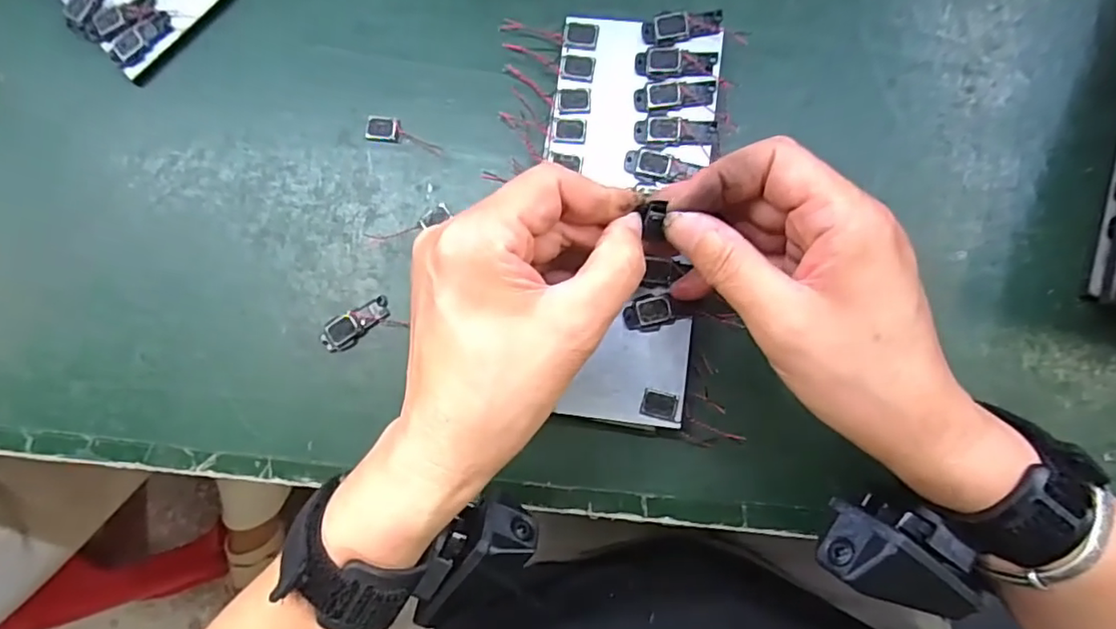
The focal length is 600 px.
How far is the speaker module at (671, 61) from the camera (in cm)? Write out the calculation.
Endpoints: (635, 63), (717, 63)
True size ~ 4.1 cm
Size in pixels = 717 - 635 = 82 px
Distance from the camera = focal length * true size / size in pixels = 600 * 4.1 / 82 = 30.0 cm
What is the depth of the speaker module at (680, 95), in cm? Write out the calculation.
Endpoints: (634, 99), (715, 92)
True size ~ 4.1 cm
Size in pixels = sqrt((715 - 634)**2 + (99 - 92)**2) = 81 px
Distance from the camera = focal length * true size / size in pixels = 600 * 4.1 / 81 = 30.4 cm
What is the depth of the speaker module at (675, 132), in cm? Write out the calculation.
Endpoints: (634, 131), (718, 131)
True size ~ 4.2 cm
Size in pixels = 718 - 634 = 84 px
Distance from the camera = focal length * true size / size in pixels = 600 * 4.2 / 84 = 30.0 cm
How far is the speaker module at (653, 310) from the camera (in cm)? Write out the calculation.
Endpoints: (622, 315), (676, 315)
True size ~ 2.6 cm
Size in pixels = 676 - 622 = 54 px
Distance from the camera = focal length * true size / size in pixels = 600 * 2.6 / 54 = 28.9 cm
